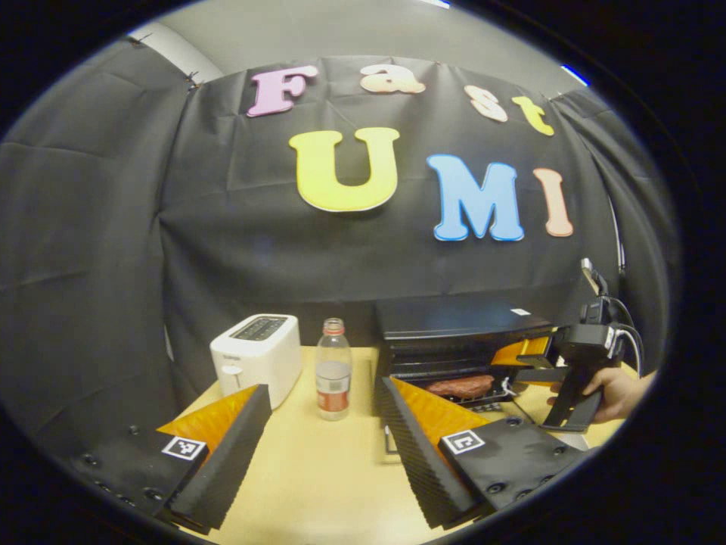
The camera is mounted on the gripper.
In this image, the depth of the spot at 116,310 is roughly 0.386 m.
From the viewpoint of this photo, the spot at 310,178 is 0.670 m away.
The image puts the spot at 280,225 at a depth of 0.674 m.
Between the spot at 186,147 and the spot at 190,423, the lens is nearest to the spot at 190,423.
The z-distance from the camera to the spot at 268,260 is 0.681 m.
